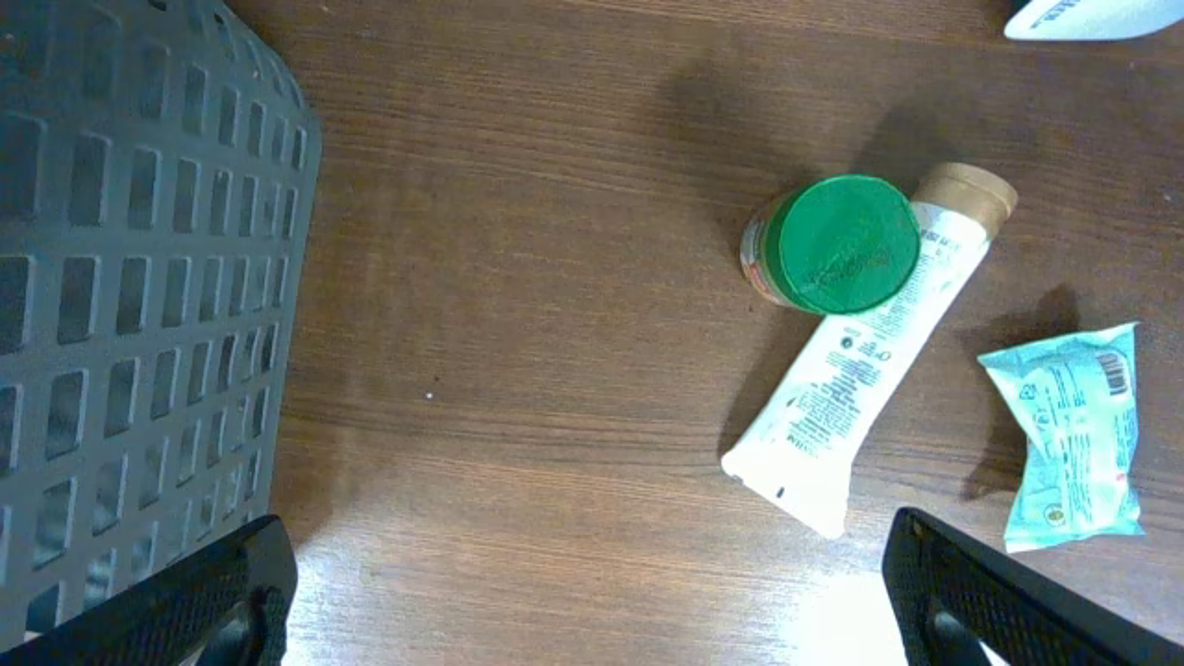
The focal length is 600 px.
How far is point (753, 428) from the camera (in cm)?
36.1
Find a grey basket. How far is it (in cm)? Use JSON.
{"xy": [161, 130], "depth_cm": 20.2}
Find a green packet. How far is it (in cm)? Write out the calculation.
Location: (1062, 378)
Endpoints: (1056, 337), (1084, 537)
Size in pixels = sqrt((1084 - 1056)^2 + (537 - 337)^2) = 202 px
Actual size ≈ 11.6 cm
Depth = focal length * actual size / size in pixels = 600 * 11.6 / 202 = 34.5 cm
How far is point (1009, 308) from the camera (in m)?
0.360
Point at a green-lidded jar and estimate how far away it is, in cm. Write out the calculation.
Location: (833, 239)
Endpoints: (829, 178), (829, 313)
Size in pixels = 313 - 178 = 135 px
Actual size ≈ 6.2 cm
Depth = focal length * actual size / size in pixels = 600 * 6.2 / 135 = 27.6 cm
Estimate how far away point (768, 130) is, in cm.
35.3
